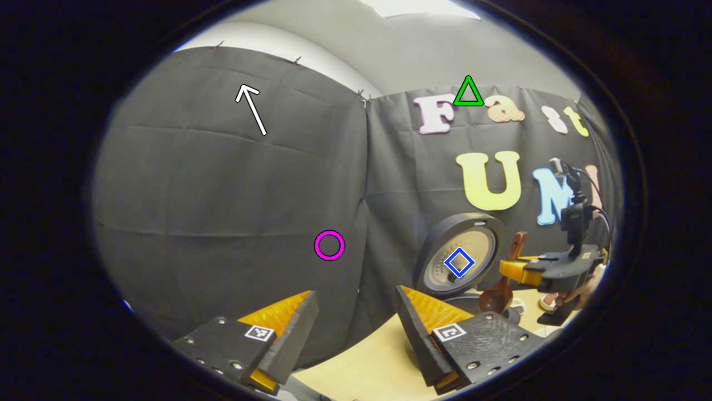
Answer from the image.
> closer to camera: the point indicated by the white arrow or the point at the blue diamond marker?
The point at the blue diamond marker.
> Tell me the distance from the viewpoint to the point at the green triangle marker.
32.3 in.
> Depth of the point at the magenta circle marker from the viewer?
33.1 in.
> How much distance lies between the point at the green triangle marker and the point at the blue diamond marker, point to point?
50.2 in.
